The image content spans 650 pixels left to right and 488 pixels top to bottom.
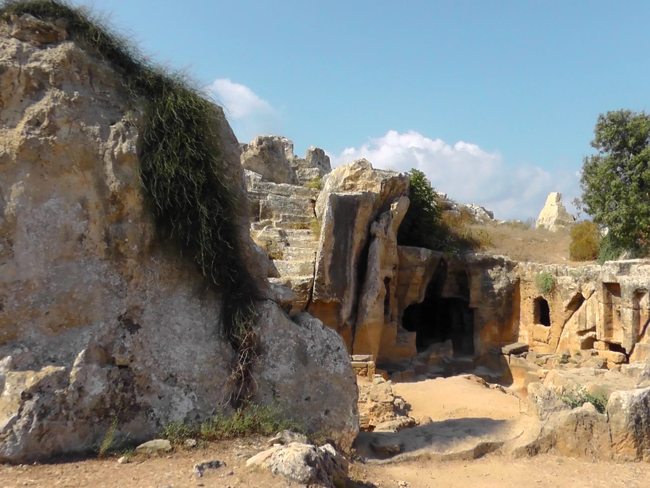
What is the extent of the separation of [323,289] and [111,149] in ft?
21.3

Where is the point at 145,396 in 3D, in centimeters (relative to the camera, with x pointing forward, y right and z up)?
(392, -142, -120)

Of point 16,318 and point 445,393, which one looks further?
point 445,393

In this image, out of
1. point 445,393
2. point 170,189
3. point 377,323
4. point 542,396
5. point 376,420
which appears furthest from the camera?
point 377,323

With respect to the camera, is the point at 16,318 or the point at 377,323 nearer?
the point at 16,318

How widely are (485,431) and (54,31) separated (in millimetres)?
5665

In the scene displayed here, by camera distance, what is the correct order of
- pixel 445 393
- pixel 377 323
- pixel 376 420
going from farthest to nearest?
1. pixel 377 323
2. pixel 445 393
3. pixel 376 420

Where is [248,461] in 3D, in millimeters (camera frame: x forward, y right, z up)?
(3318, -513, -1452)

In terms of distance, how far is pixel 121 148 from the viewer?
4.18 m

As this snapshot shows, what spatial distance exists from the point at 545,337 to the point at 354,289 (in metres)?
5.57

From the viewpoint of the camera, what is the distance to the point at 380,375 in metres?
9.77

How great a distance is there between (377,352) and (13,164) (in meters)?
8.97

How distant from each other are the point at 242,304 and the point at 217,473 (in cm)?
168

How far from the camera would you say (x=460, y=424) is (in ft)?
18.5

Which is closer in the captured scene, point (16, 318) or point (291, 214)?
point (16, 318)

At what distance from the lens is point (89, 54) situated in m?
4.32

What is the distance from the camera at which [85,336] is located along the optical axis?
3859 millimetres

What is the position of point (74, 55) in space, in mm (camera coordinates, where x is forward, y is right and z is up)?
(4184, -2105, 1582)

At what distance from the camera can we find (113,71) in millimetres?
4371

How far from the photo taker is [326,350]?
15.6ft

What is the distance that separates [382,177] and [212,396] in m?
8.70

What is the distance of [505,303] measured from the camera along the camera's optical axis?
44.2 ft

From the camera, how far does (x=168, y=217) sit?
4.33 m
